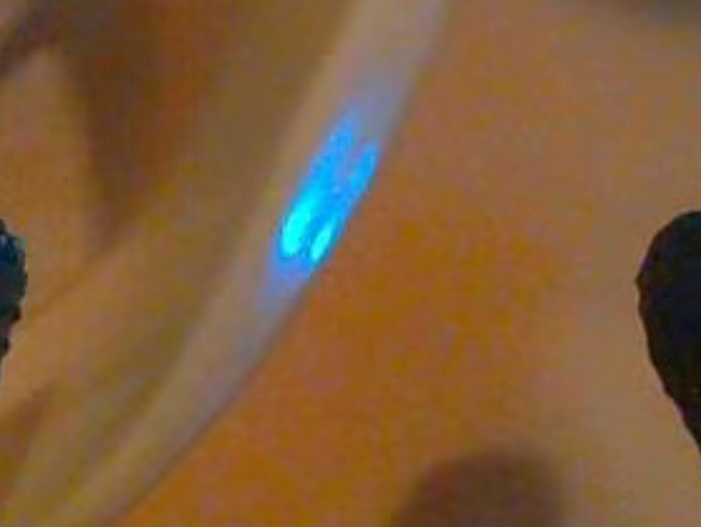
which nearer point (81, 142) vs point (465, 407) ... Point (465, 407)
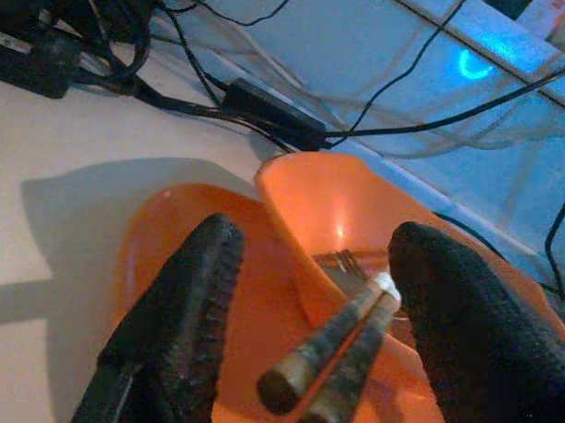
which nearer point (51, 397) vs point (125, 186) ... Point (51, 397)
